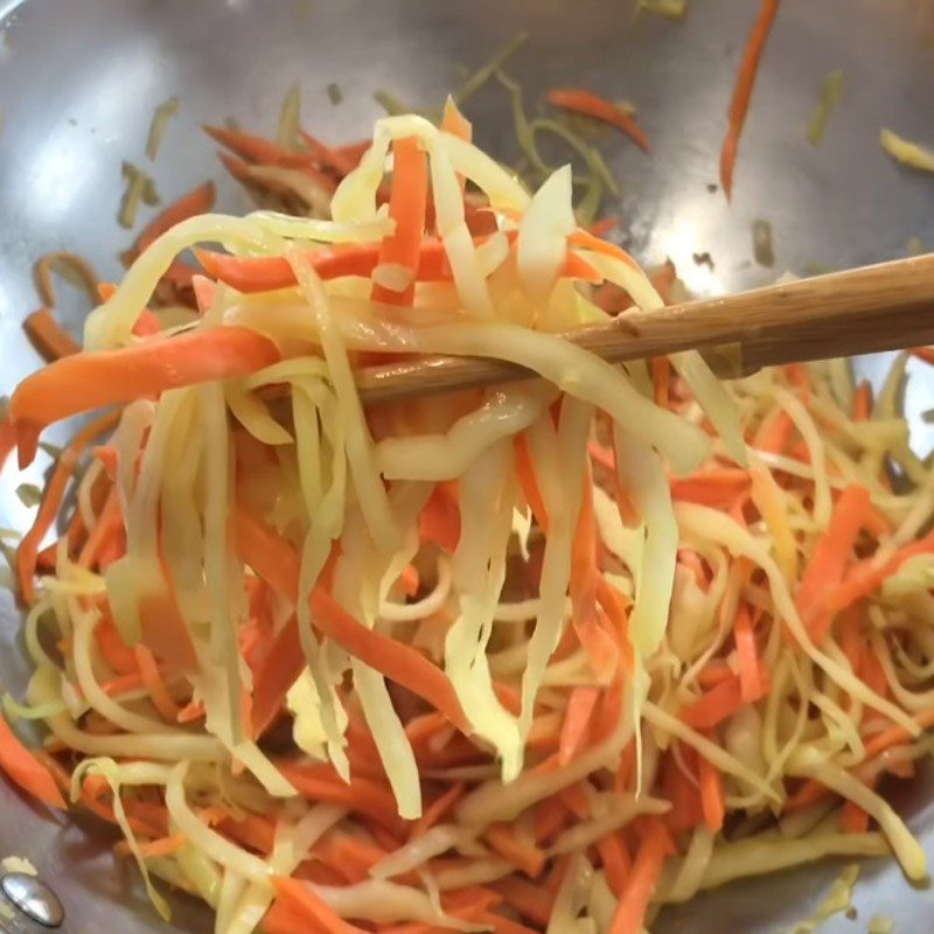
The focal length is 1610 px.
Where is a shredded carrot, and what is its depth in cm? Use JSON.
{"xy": [131, 376], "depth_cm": 29.9}
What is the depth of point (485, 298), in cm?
30.2
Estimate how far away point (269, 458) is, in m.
0.319
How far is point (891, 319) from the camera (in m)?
0.284
